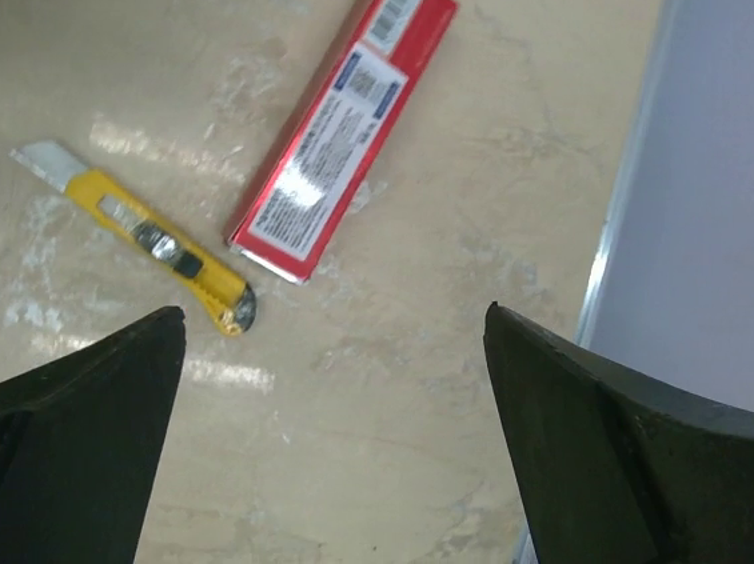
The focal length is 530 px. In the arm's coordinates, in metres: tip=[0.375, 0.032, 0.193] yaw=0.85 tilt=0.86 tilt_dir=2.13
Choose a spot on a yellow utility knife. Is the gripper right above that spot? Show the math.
Yellow utility knife: at (218, 287)
Where the gripper would land: (241, 263)
Error right in the image ≈ -0.015 m
Error up in the image ≈ -0.013 m
Image right, in the arm's axes = (cos(yaw), sin(yaw)) = (cos(0.85), sin(0.85)) = (0.660, 0.751)
Image up, in the arm's axes = (-sin(yaw), cos(yaw)) = (-0.751, 0.660)
Move = error right · image right + error up · image up = -0.015 · (0.660, 0.751) + (-0.013) · (-0.751, 0.660) = (0.000, -0.020) m
Goal = tip + move = (0.375, 0.032) + (0.000, -0.020) = (0.375, 0.012) m
Distance to move = √(0.000² + (-0.020)²) = 0.02000 m
Lined up (within 0.02 m)? 0.02000 ≥ 0.02, so no
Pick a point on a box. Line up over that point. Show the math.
Box: at (295, 200)
Where the gripper would land: (241, 263)
Error right in the image ≈ 0.024 m
Error up in the image ≈ 0.037 m
Image right, in the arm's axes = (cos(yaw), sin(yaw)) = (cos(0.85), sin(0.85)) = (0.660, 0.751)
Image up, in the arm's axes = (-sin(yaw), cos(yaw)) = (-0.751, 0.660)
Move = error right · image right + error up · image up = 0.024 · (0.660, 0.751) + 0.037 · (-0.751, 0.660) = (-0.012, 0.042) m
Goal = tip + move = (0.375, 0.032) + (-0.012, 0.042) = (0.363, 0.074) m
Distance to move = √((-0.012)² + 0.042²) = 0.044 m
Already lined up (within 0.02 m)? 0.044 ≥ 0.02, so no
